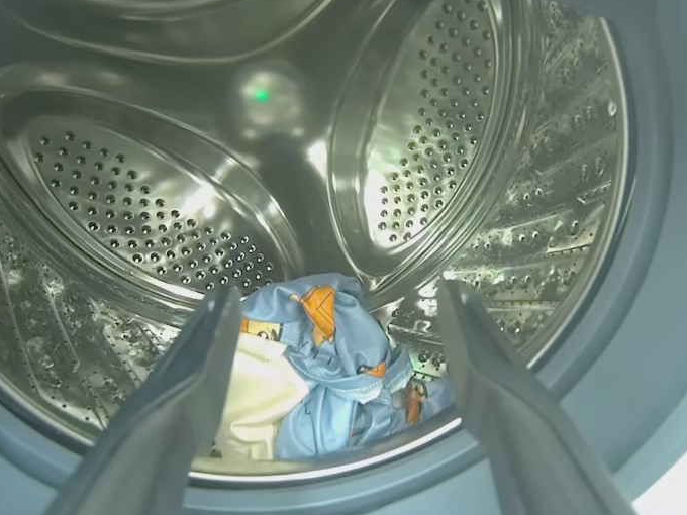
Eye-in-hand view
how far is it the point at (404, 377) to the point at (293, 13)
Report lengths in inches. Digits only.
11.9
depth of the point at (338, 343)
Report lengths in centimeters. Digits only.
34.7
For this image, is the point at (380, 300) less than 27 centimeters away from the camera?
No
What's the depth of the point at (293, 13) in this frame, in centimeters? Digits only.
39.6
